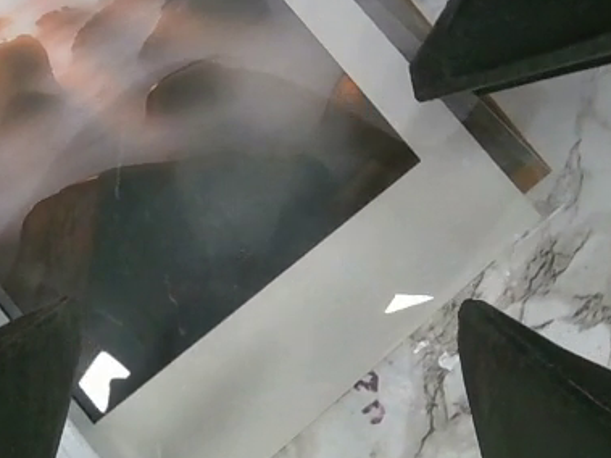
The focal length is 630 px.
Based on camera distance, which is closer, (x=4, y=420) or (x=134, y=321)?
(x=4, y=420)

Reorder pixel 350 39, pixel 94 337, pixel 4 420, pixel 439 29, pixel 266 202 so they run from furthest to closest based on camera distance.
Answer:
pixel 350 39 → pixel 266 202 → pixel 94 337 → pixel 439 29 → pixel 4 420

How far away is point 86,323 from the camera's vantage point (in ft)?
0.759

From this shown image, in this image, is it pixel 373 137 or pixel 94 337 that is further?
pixel 373 137

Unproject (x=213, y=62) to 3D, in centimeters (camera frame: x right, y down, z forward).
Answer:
(-3.8, -6.9, 26.1)

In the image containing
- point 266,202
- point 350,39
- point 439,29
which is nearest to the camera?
point 439,29

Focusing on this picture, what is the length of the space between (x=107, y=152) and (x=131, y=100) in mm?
24

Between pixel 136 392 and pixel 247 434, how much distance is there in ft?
0.143

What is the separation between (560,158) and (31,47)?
8.94 inches

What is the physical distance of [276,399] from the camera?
9.31 inches

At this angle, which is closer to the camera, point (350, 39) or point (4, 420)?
point (4, 420)

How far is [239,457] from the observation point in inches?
9.06

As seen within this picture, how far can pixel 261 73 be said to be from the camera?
10.37 inches

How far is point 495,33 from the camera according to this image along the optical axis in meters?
0.178

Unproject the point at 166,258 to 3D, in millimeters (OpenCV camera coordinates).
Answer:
(-53, 11, 241)

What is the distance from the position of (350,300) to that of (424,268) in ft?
0.111

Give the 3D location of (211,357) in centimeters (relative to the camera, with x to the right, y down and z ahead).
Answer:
(-3.5, 4.8, 23.6)

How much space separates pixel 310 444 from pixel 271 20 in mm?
174

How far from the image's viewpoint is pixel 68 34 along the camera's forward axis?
254 mm

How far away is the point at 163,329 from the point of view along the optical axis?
235 mm

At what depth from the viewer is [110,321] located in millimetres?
233

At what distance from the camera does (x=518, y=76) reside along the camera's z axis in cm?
17.7

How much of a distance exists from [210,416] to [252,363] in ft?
0.081
